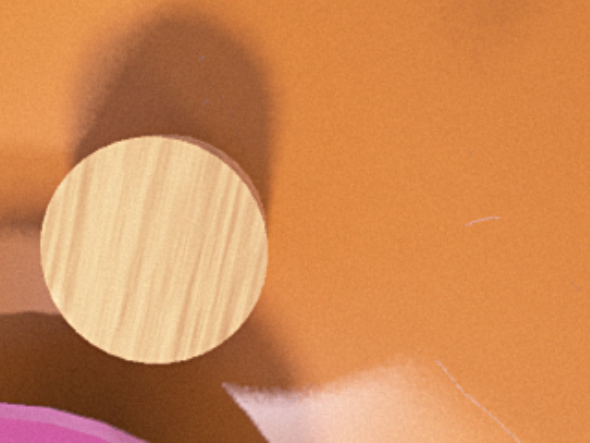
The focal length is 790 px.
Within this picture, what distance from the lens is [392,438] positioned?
191 millimetres

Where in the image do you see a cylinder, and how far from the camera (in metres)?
[155, 249], 0.157 metres

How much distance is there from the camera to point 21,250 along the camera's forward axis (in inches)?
7.15

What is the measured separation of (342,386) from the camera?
189 mm

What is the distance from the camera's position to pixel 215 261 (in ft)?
0.519

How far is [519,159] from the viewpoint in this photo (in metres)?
0.184

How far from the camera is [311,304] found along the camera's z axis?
186 millimetres

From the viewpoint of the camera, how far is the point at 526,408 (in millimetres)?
191

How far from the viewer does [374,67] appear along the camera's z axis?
18.0 centimetres
